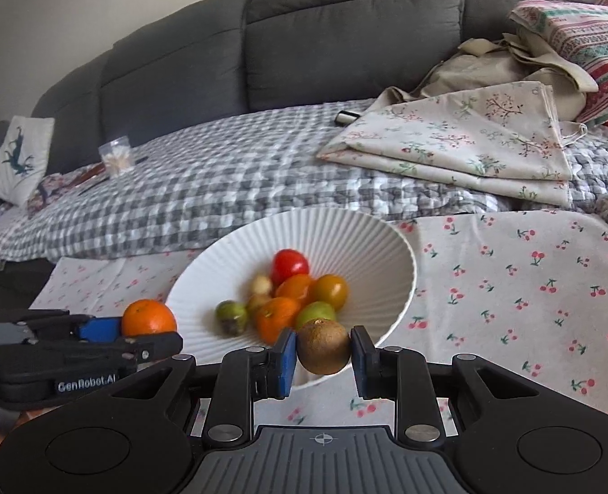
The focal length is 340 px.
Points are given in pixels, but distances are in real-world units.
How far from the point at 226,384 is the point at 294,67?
84.8 cm

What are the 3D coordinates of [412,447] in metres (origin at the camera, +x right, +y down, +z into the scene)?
(0.020, 0.038, 0.053)

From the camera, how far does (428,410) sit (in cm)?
6.2

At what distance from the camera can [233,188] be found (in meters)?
0.432

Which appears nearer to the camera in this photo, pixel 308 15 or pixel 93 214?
pixel 93 214

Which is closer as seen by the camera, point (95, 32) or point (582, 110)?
point (582, 110)

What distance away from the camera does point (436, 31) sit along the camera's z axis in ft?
2.072

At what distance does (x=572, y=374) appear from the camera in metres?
0.162

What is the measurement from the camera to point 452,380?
8.2cm

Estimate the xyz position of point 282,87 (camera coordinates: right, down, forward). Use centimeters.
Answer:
(-5.9, -40.9, 80.0)

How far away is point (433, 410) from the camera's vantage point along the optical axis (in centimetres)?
6.2

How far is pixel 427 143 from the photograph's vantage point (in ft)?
1.233

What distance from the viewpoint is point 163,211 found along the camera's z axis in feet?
1.475

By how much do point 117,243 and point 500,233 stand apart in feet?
1.678

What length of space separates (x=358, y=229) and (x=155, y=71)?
0.964m

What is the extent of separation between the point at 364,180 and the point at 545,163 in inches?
8.60

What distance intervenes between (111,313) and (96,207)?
245 millimetres

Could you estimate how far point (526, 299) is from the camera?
0.228 meters

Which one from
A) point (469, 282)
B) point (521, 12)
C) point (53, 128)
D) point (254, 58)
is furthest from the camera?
point (53, 128)

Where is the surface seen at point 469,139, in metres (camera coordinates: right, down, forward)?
(0.220, -0.146, 0.398)

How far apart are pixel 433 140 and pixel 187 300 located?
34.4 centimetres

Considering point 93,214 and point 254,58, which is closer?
point 93,214

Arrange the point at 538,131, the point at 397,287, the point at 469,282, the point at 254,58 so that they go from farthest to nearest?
the point at 254,58 > the point at 538,131 > the point at 469,282 > the point at 397,287
